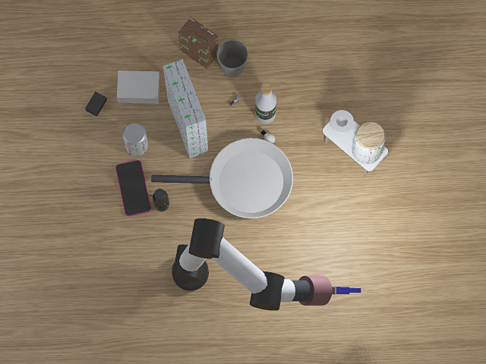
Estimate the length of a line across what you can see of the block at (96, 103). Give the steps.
Real span ~ 6.3 cm
Opposite edges: (90, 113), (101, 95)
Apparent span = sqrt((101 - 90)**2 + (113 - 95)**2) = 21 px
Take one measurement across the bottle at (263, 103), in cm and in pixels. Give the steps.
Real span ~ 5.8 cm
Opposite edges: (255, 103), (276, 103)
Apparent span = 276 - 255 = 21 px
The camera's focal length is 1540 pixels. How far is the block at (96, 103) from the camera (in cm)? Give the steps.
Depth = focal length * real span / apparent span = 1540 * 6.3 / 21 = 462.0 cm
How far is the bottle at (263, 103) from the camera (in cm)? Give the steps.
Depth = focal length * real span / apparent span = 1540 * 5.8 / 21 = 425.3 cm
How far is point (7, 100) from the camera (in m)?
4.537
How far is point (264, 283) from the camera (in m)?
4.006
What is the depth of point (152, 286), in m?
4.386
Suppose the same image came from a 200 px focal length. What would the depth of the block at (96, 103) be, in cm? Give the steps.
Depth = focal length * real span / apparent span = 200 * 6.3 / 21 = 60.0 cm
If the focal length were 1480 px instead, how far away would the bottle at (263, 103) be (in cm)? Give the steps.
Depth = focal length * real span / apparent span = 1480 * 5.8 / 21 = 408.8 cm
